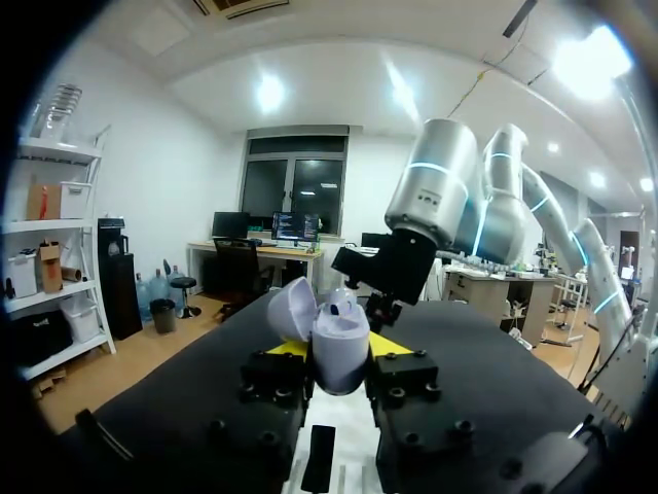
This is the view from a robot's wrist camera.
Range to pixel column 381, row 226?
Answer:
286.5 cm
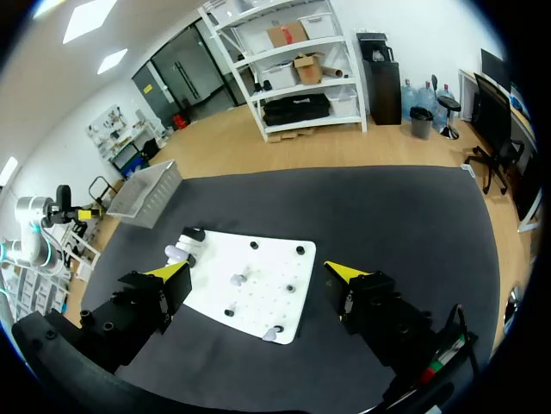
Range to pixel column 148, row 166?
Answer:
330.8 cm
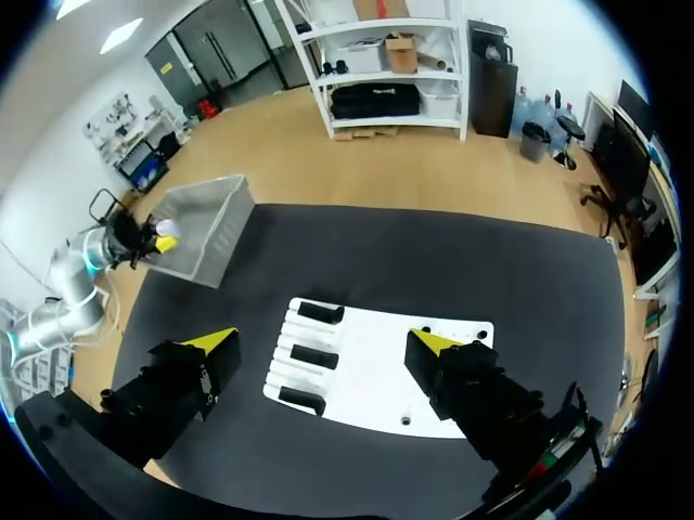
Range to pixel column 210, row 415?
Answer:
27.3 cm
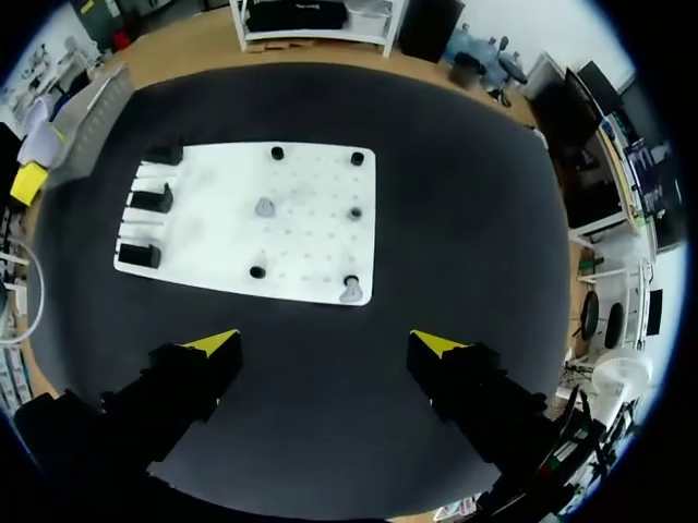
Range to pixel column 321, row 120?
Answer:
23.7 cm
